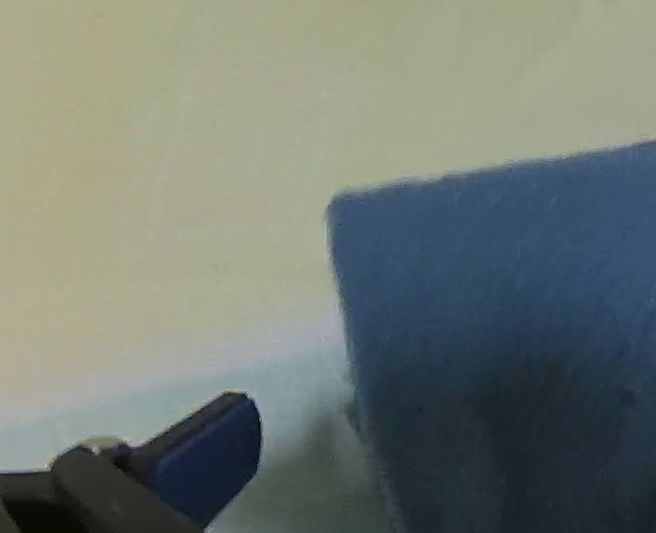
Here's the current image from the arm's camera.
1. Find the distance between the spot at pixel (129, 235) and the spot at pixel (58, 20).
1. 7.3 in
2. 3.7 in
1
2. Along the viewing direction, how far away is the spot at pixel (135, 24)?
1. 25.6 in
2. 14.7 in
2
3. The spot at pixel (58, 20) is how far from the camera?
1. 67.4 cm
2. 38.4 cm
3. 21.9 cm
2
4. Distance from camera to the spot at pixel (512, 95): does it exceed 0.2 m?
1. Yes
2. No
1
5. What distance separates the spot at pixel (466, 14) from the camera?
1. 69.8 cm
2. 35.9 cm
2
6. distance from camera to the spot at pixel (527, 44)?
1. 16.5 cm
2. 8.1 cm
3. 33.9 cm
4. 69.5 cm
3
